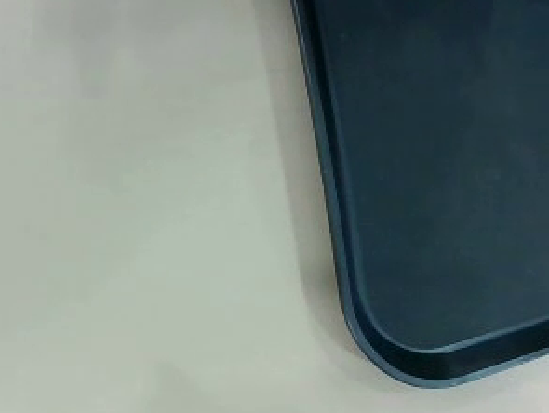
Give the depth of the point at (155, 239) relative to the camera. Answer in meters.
Around 0.289 meters.

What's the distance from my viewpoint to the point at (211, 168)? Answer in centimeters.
Looks like 29.4 centimeters.

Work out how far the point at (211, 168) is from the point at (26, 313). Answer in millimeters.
My estimate is 103 millimeters.

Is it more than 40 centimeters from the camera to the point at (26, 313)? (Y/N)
N.

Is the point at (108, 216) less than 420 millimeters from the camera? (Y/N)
Y.

